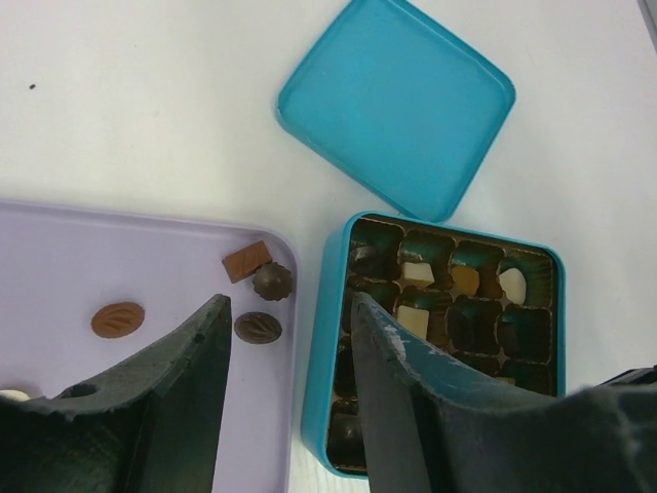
Along the viewing direction, how far away is point (519, 43)? Answer in centimetres. Answer in JSON.
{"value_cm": 47.5}
I want to know how far point (352, 101) is from point (302, 372). Answer in centimetres. Answer in JSON.
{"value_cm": 24.0}
distance camera the lavender tray located at (9, 267)
Answer in centimetres. Answer in JSON.
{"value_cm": 30.0}
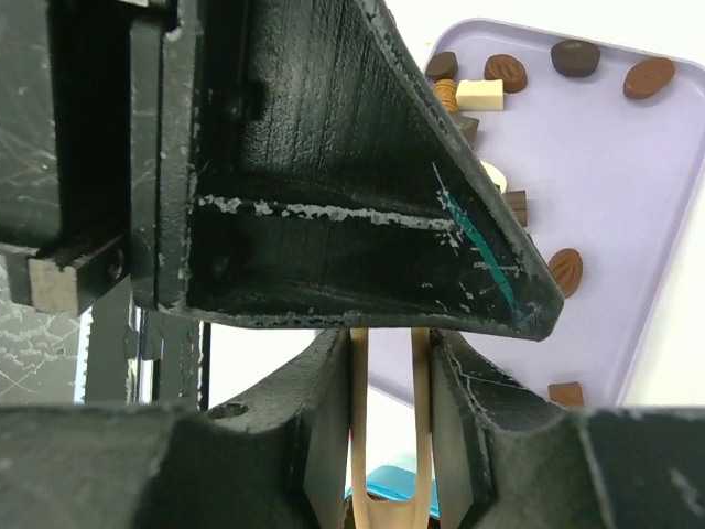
Along the viewing direction, how far away is point (440, 251)? Answer in centimetres. Answer in JSON.
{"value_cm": 9.4}
I want to know how far the lavender tray located at (614, 187) is from point (563, 274). Answer in centimetres. Answer in JSON.
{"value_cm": 7.8}
distance camera the lavender tray located at (614, 187)
Answer in centimetres. Answer in JSON.
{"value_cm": 32.8}
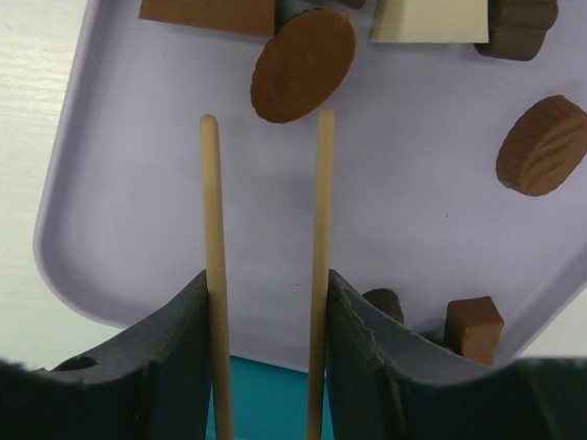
Along the viewing direction, how far away is the thin wooden stick located at (210, 215)? Answer in centimetres. Answer in JSON.
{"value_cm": 12.5}
I want to know how far the thin wooden stick located at (210, 215) is from point (465, 148). Answer in centimetres. Answer in JSON.
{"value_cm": 10.2}
distance camera the lavender tray located at (416, 227)
Answer in centimetres. Answer in JSON.
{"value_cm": 18.6}
